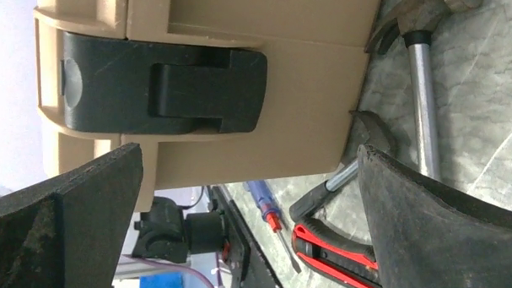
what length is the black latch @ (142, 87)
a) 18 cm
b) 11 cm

b

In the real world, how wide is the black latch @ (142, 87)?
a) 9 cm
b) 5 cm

b

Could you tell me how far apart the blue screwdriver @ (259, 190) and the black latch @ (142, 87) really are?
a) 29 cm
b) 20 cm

a

